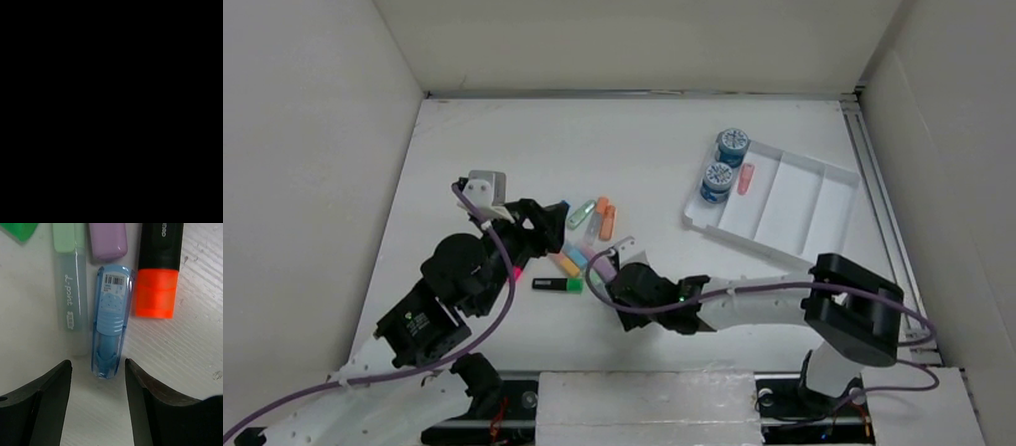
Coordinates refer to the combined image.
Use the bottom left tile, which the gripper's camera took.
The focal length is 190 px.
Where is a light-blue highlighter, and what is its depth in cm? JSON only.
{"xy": [111, 318], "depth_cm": 13.2}
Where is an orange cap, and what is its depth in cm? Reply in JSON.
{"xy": [156, 290], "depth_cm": 12.5}
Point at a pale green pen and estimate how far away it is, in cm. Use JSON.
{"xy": [71, 294], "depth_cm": 13.6}
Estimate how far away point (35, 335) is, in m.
0.16
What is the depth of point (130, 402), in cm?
11.9
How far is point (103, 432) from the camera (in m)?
0.17
